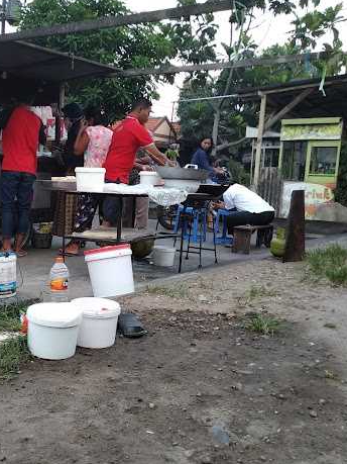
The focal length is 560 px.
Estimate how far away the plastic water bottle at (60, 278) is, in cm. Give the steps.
Edges: (60, 256), (58, 300)
Actual size ≈ 35.8 cm
Apparent size = √((60 − 58)² + (300 − 256)²) = 44 px
Depth = focal length × actual size / apparent size = 560 × 35.8 / 44 = 455.6 cm
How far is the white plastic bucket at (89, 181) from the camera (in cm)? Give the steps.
Edges: (75, 180), (104, 180)
Actual size ≈ 32.4 cm
Apparent size = 104 − 75 = 29 px
Depth = focal length × actual size / apparent size = 560 × 32.4 / 29 = 625.7 cm
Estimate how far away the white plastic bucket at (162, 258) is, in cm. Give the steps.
Edges: (152, 256), (175, 256)
Actual size ≈ 29.6 cm
Apparent size = 175 − 152 = 23 px
Depth = focal length × actual size / apparent size = 560 × 29.6 / 23 = 720.7 cm
